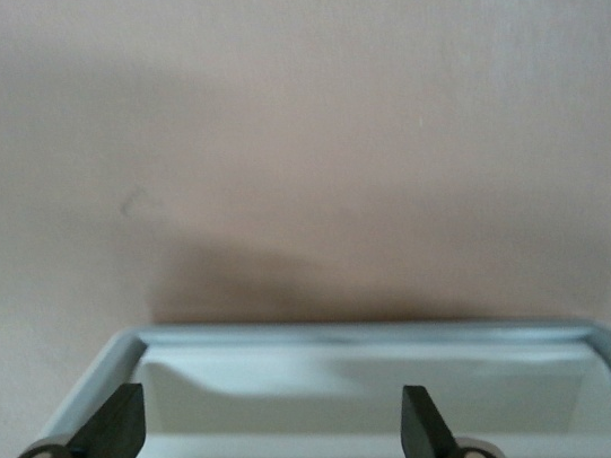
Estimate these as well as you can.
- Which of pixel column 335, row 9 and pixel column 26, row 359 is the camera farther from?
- Pixel column 26, row 359.
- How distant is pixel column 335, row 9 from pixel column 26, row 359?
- 280 millimeters.
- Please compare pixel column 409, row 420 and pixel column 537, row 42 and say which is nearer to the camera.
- Pixel column 409, row 420.
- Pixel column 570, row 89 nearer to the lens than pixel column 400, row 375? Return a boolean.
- True
